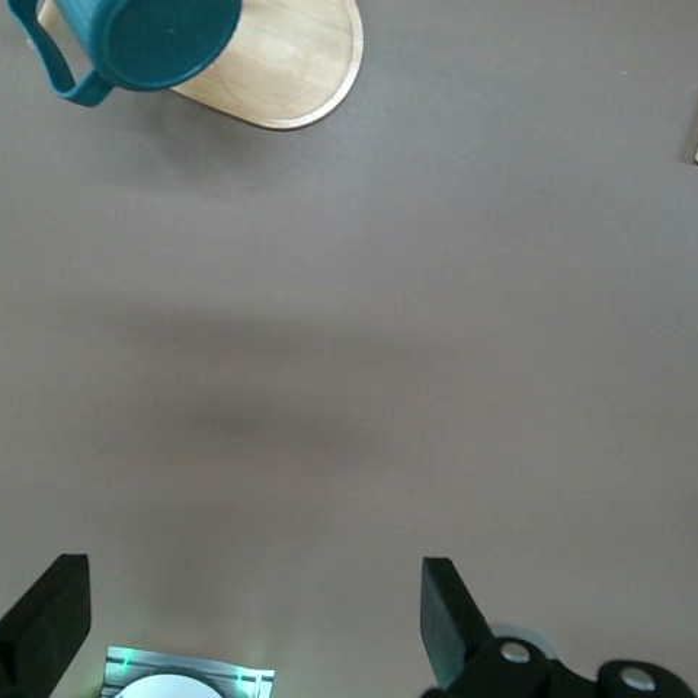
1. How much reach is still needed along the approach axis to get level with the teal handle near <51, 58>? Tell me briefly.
Approx. 217mm.
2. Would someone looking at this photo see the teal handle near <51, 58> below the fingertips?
No.
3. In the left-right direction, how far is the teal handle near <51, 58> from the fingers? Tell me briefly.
About 146mm left, I think.
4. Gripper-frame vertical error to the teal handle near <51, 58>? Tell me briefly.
Should be 235mm up.
